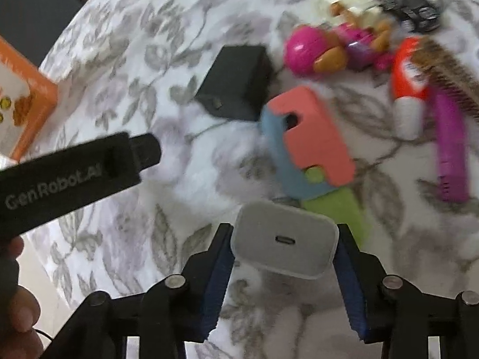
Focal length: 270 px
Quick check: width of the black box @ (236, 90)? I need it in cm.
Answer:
4.7
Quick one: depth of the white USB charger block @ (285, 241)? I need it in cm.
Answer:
10.6
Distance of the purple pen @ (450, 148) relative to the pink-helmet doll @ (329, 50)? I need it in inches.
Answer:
3.9
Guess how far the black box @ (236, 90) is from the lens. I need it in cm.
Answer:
17.3
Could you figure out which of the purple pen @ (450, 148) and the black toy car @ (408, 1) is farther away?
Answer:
black toy car
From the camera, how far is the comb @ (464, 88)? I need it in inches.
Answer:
5.5
